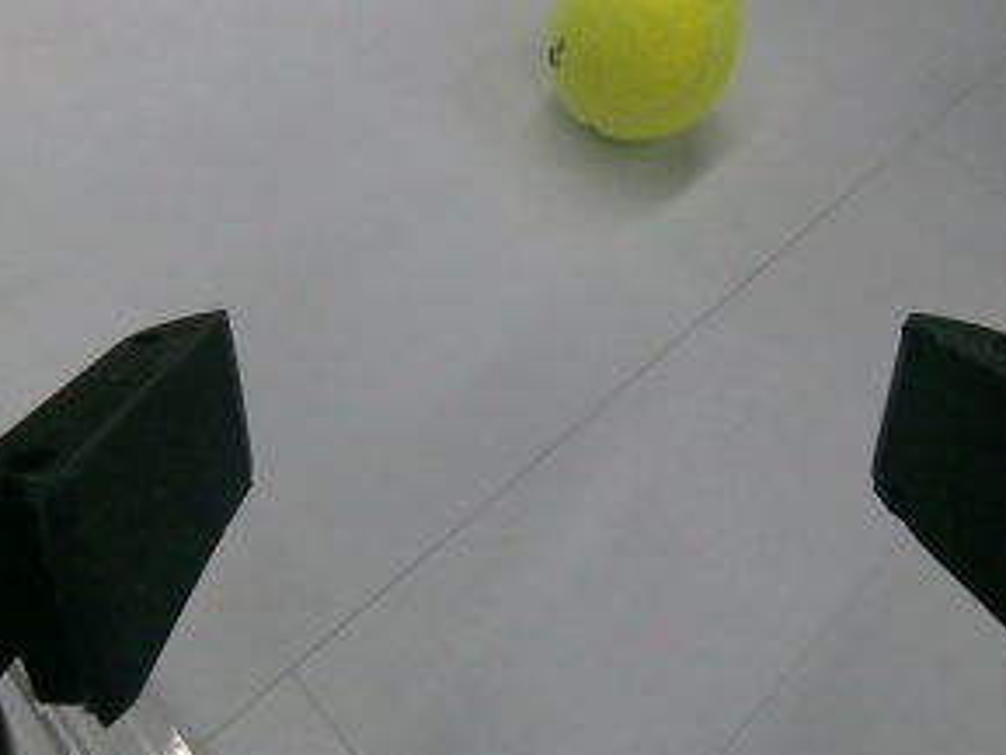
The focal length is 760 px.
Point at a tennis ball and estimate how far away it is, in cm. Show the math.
Position in the image: (642, 50)
Edge pixels: (555, 71), (729, 71)
Apparent size = 729 - 555 = 174 px
Physical size ≈ 5.8 cm
Depth = focal length * physical size / apparent size = 760 * 5.8 / 174 = 25.3 cm
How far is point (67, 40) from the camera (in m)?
0.292
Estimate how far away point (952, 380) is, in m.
0.085
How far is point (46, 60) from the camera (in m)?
0.286
